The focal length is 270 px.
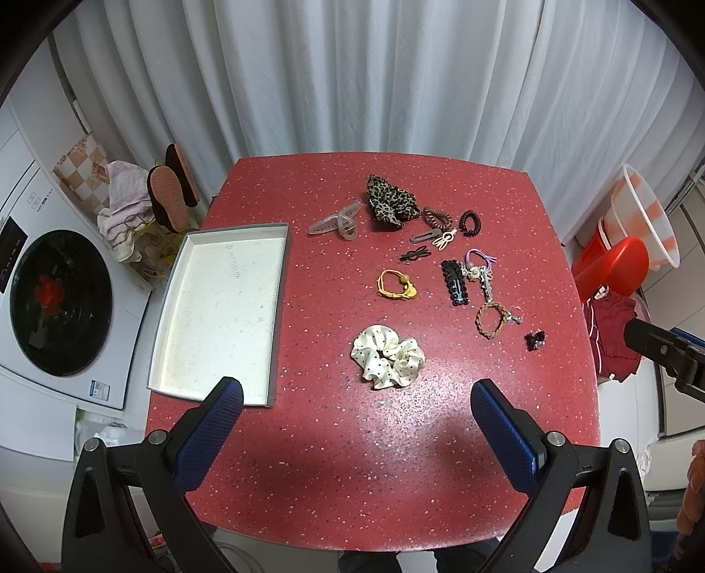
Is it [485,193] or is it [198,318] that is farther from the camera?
[485,193]

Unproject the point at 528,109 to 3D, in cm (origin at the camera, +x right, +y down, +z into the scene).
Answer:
(49.1, -54.4, 50.9)

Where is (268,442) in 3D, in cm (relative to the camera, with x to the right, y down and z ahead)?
(-11.5, 18.6, 31.3)

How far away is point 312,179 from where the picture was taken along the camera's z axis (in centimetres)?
53.1

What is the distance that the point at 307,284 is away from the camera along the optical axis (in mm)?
416

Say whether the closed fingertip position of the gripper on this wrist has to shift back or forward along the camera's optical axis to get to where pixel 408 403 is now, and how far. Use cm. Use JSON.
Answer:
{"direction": "forward", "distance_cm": 20.4}

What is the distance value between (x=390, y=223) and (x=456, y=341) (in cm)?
23.3

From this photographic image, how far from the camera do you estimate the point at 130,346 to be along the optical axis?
0.868 m

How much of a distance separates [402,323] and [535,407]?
0.246 m

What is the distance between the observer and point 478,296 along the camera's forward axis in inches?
15.79

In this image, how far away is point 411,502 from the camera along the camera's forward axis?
0.900ft

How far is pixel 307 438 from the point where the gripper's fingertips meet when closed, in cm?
24.1

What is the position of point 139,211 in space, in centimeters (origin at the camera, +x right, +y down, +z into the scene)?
(-67.2, -28.2, 61.8)

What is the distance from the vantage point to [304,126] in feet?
2.305

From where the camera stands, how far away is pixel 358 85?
0.553 m

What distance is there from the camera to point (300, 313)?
396 millimetres

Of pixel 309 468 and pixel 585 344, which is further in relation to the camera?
pixel 585 344

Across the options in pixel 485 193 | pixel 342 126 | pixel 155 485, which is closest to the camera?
pixel 155 485

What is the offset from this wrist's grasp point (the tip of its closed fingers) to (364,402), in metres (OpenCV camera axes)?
(0.012, 0.096, 0.207)

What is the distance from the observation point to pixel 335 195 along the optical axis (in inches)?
19.85

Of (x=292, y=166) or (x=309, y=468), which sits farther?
(x=292, y=166)

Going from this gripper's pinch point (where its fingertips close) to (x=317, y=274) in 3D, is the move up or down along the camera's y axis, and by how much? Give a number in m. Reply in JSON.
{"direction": "up", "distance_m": 0.077}

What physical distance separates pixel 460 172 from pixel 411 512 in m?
0.653

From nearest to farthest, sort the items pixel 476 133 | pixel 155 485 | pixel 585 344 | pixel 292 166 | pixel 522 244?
pixel 155 485 → pixel 585 344 → pixel 522 244 → pixel 292 166 → pixel 476 133

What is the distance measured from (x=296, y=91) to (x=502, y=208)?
2.101 feet

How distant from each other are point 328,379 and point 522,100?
0.837m

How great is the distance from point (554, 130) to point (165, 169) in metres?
1.151
